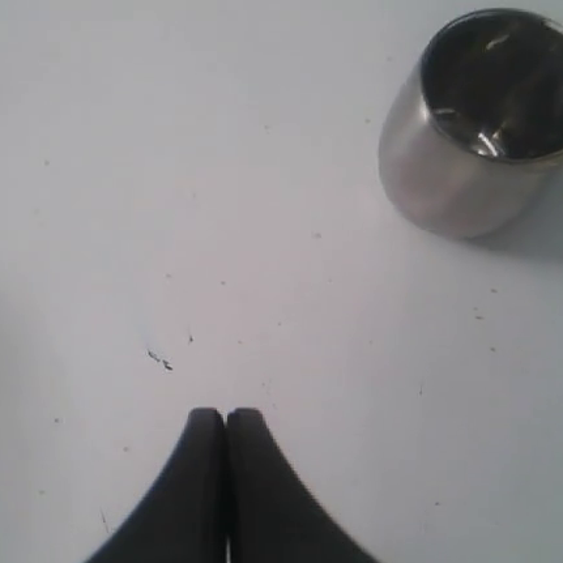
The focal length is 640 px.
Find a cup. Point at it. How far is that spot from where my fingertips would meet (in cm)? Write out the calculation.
Where the fingertips would meet: pixel (223, 456), depth ≈ 12.0 cm
Cup: pixel (497, 105), depth ≈ 28.0 cm
Forward = object depth - fingertip depth = 28.0 - 12.0 = 16.0 cm
Right of the fingertips ≈ 12.0 cm
Down from the fingertips ≈ -10.9 cm
Distance = √(forward² + right² + down²) = √(16.0² + 12.0² + (-10.9)²) = 22.8 cm
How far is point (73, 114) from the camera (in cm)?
33.3
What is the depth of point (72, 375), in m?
0.285
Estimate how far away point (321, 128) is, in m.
0.324
